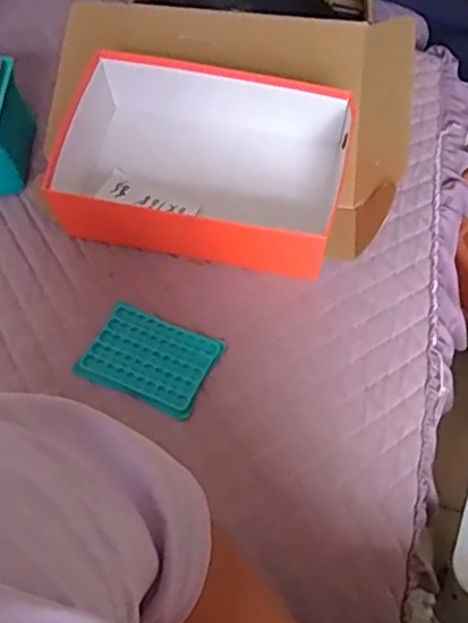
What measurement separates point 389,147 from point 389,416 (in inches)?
12.13

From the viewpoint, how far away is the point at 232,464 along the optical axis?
24.14 inches

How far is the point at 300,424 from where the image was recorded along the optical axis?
632 millimetres

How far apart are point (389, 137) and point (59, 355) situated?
0.439 metres

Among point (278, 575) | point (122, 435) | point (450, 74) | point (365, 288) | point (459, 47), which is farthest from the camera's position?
point (459, 47)

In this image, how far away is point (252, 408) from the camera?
0.641 m

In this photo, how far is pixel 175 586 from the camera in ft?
1.107

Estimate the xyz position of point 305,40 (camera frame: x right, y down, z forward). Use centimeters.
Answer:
(9.0, -34.1, 80.1)

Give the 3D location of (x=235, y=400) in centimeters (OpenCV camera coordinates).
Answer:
(0.2, 8.8, 64.4)

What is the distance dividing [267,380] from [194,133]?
28.9 centimetres

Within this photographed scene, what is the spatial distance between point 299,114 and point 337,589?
47.9 cm

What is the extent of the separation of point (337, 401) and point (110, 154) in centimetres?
38.7

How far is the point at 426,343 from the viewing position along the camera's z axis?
69.8 cm

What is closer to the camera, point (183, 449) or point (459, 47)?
point (183, 449)

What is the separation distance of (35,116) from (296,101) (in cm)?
35.2

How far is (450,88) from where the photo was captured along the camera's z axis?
927mm

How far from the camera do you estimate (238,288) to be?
71.4 centimetres

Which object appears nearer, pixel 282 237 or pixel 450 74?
pixel 282 237

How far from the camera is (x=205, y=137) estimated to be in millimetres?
722

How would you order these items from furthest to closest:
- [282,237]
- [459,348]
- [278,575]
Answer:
[459,348] → [282,237] → [278,575]

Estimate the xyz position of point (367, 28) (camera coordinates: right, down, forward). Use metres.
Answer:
(0.166, -0.351, 0.787)

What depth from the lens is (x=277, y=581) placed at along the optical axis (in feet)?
1.856

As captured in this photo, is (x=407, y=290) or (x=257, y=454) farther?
(x=407, y=290)
